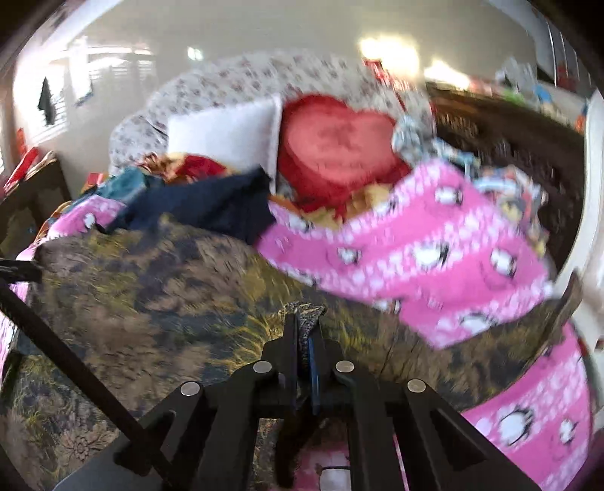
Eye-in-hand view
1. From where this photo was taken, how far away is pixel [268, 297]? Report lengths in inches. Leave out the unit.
7.0
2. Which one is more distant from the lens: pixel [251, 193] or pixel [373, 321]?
pixel [251, 193]
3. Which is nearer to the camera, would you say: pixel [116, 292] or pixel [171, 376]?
pixel [171, 376]
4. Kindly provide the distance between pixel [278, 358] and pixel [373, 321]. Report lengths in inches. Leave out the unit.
4.0
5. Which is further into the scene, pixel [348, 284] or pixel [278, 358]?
pixel [348, 284]
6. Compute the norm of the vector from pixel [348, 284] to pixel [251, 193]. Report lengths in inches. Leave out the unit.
8.7
